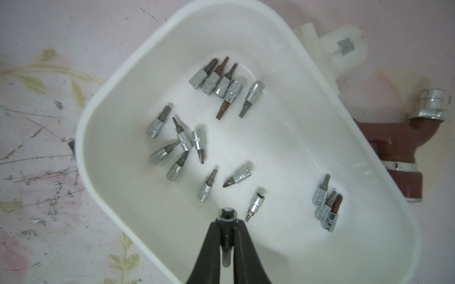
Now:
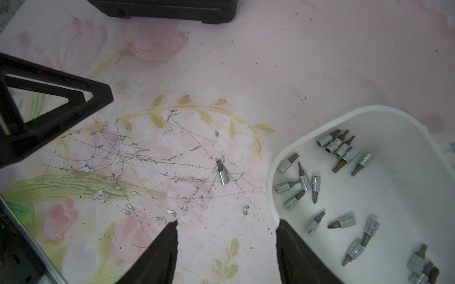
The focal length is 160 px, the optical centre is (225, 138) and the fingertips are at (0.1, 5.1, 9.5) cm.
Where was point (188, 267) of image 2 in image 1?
[83, 272]
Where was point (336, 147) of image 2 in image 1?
[214, 86]
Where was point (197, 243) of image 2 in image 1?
[83, 246]
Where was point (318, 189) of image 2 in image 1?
[203, 145]
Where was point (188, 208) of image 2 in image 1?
[57, 211]
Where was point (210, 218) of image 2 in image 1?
[89, 214]
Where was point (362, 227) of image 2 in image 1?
[262, 174]
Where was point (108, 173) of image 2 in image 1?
out of view
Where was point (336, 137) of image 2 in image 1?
[212, 71]
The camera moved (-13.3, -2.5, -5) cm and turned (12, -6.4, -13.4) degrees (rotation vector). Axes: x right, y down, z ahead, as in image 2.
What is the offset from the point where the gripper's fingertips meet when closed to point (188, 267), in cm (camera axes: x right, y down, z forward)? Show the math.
In image 1: (83, 272)
Lens distortion: small
With the camera's turn undone = (83, 272) rotated by (-12, 6.4, 13.4) degrees = (57, 279)
Shift in x = 57 - 188 = -131 px
Pixels from centre = 57 - 225 = -168 px
Depth = (focal length · move right - pixels from centre · move ahead) / shift = (160 · (-13.3) - (-168) · (-5)) / (-131) = (-2128 - 840) / (-131) = -2968 / (-131) = 22.7 cm
Right of the camera ≈ -5.2 cm
Down from the camera ≈ 17.1 cm
From the fingertips = (right, down, depth) - fingertips = (-5.2, 17.1, 22.7) - (0.1, 5.1, 9.5) = (-5.3, 12.0, 13.2) cm
Would closing now pinch that exact spot? no
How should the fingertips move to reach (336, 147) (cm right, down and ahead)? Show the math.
In image 1: (214, 86)
Lens distortion: small
With the camera's turn undone = (214, 86) rotated by (-12, 6.4, 13.4) degrees = (240, 122)
Shift in x = 240 - 336 = -96 px
Pixels from centre = 240 - 225 = 15 px
Depth = (focal length · move right - pixels from centre · move ahead) / shift = (160 · (-13.3) - 15 · (-5)) / (-96) = (-2128 - (-75)) / (-96) = -2053 / (-96) = 21.4 cm
Right of the camera = (x - centre x) · depth / focal length = (336 - 225) · 21.4 / 160 = 14.8 cm
Down from the camera = (y - centre y) · depth / focal length = (147 - 138) · 21.4 / 160 = 1.2 cm
From the fingertips = (right, down, depth) - fingertips = (14.8, 1.2, 21.4) - (0.1, 5.1, 9.5) = (14.7, -3.9, 11.9) cm
Would closing now pinch that exact spot? no
